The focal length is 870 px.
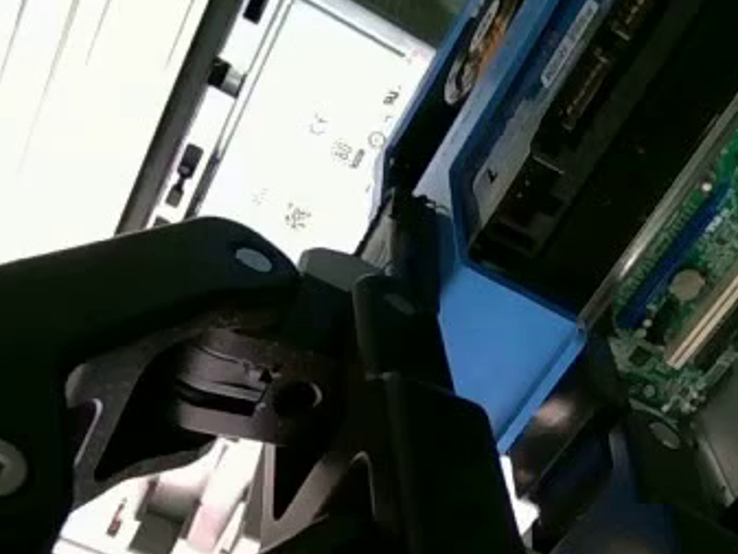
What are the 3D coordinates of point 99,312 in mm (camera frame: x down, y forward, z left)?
(4, 88, 27)

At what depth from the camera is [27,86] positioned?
50.7 cm

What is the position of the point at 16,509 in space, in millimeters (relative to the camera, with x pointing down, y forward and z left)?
(18, 66, 26)

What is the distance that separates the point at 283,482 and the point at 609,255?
5.9cm

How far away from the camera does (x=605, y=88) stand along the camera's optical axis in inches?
4.91

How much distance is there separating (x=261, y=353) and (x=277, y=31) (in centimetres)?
24.5

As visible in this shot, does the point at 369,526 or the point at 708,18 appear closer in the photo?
the point at 369,526

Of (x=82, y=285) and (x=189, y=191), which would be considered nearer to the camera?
(x=82, y=285)

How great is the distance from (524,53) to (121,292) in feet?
0.277

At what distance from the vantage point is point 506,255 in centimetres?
13.1

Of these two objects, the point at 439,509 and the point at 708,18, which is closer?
the point at 439,509

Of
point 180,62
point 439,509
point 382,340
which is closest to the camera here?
point 439,509

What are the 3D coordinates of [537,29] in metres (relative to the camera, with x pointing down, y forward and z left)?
(-0.040, 0.144, -0.028)

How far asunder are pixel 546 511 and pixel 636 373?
43.7 cm

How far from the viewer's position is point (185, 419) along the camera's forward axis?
0.344ft

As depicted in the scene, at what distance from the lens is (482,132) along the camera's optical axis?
15.5 cm

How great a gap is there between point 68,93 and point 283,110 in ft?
0.713

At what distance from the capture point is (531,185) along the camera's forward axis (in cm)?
12.9

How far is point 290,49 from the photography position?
33.1cm

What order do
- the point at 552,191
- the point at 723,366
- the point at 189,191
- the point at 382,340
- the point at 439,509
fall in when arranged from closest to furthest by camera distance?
the point at 439,509
the point at 382,340
the point at 552,191
the point at 189,191
the point at 723,366

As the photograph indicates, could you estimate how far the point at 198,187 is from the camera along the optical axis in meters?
0.349

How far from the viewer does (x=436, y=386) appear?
0.100m
